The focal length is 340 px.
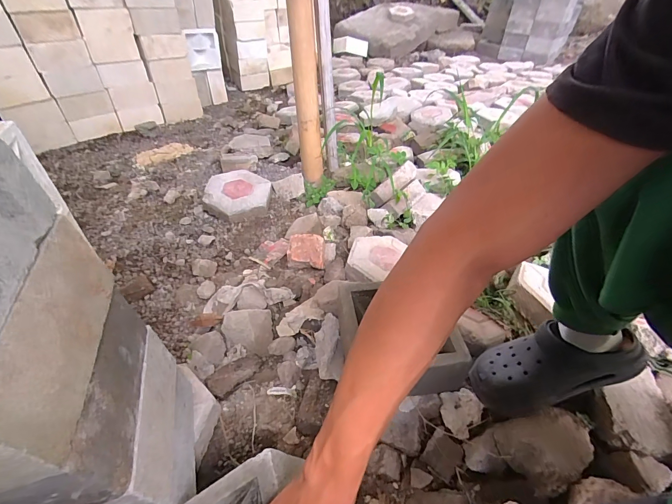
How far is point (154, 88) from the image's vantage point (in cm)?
150.2

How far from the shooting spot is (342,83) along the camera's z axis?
87.11 inches

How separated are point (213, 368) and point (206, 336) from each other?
65mm

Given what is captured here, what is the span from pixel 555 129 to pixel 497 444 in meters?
0.540

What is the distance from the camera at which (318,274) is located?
0.866 m

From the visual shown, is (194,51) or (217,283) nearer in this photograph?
(217,283)

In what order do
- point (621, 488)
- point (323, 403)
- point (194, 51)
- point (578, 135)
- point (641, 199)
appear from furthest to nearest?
1. point (194, 51)
2. point (323, 403)
3. point (621, 488)
4. point (641, 199)
5. point (578, 135)

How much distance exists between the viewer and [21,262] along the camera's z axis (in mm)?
254

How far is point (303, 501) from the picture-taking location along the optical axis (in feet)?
1.015

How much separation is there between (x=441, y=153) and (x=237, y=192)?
76.3cm

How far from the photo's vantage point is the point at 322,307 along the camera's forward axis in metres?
0.762

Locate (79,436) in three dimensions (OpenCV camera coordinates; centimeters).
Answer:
(-20.9, 15.0, 27.6)

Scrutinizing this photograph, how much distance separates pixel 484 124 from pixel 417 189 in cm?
92.6

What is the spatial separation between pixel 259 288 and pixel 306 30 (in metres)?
0.778

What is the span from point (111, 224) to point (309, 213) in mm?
587

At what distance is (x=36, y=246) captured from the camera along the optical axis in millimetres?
273

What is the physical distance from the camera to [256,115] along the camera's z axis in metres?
1.806

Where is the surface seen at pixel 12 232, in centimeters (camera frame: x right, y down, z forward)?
(-24.1, -1.5, 25.2)

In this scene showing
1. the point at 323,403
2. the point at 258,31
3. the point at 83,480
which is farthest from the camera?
the point at 258,31

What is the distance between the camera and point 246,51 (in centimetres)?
200.0

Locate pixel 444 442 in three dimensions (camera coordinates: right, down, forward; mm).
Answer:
(182, 318, 565)

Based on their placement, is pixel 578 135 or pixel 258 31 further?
pixel 258 31

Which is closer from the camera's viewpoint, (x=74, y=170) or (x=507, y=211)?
(x=507, y=211)
